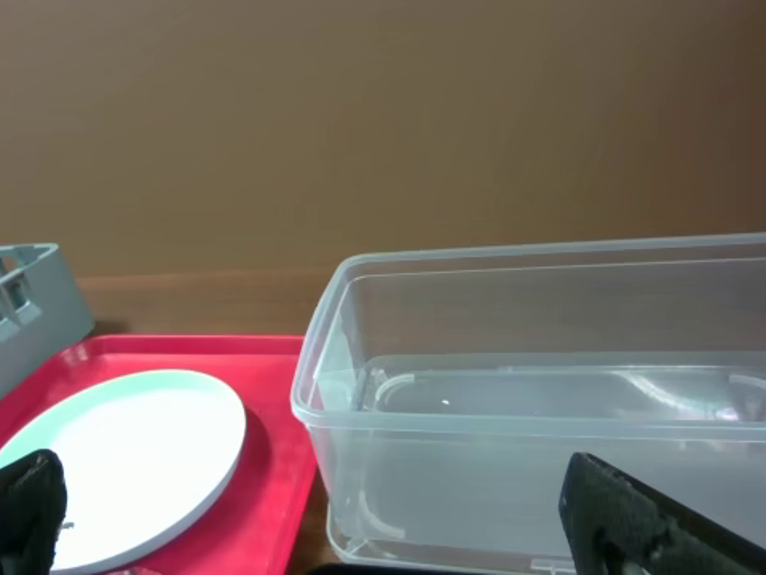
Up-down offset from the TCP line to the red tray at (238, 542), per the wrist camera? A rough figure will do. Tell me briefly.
Shift 0.19 m down to line up.
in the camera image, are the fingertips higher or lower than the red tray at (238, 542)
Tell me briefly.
In the camera image, the fingertips appear higher than the red tray at (238, 542).
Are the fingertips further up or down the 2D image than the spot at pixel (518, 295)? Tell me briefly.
The fingertips are further down in the 2D image.
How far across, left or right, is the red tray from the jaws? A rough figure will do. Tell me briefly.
For the red tray: 0.04 m to the left.
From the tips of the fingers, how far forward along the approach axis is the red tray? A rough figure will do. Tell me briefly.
Around 0.14 m to go.
